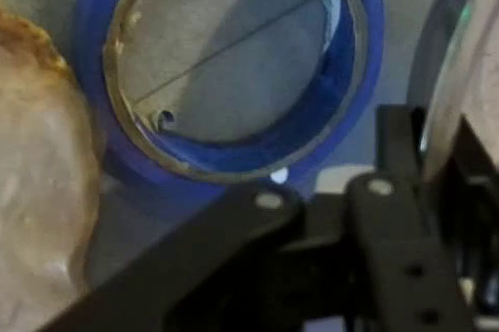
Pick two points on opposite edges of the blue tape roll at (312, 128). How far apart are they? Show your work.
Real size ≈ 9.7 cm
Edge pixels: (74, 44), (381, 44)
Apparent size = 381 - 74 = 307 px
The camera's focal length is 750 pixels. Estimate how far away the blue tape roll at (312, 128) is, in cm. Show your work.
Distance from the camera = focal length × real size / apparent size = 750 × 9.7 / 307 = 23.7 cm
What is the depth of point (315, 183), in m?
0.279
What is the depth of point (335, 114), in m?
0.251
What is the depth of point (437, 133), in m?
0.142
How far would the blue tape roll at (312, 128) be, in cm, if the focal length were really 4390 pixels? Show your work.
Distance from the camera = focal length × real size / apparent size = 4390 × 9.7 / 307 = 138.7 cm
